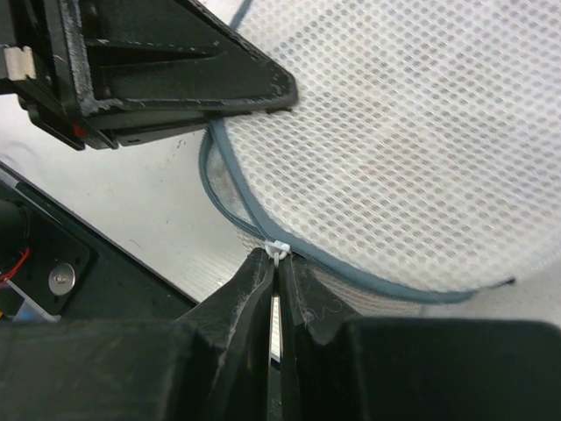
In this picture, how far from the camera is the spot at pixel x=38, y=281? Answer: About 35.8 cm.
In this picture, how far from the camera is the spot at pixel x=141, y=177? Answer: About 35.6 cm.
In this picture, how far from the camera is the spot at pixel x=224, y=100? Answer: About 14.8 cm.
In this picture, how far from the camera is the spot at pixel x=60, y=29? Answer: About 12.2 cm.
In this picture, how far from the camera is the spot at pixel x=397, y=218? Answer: About 13.7 cm.
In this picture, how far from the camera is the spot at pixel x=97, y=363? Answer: About 3.1 cm.
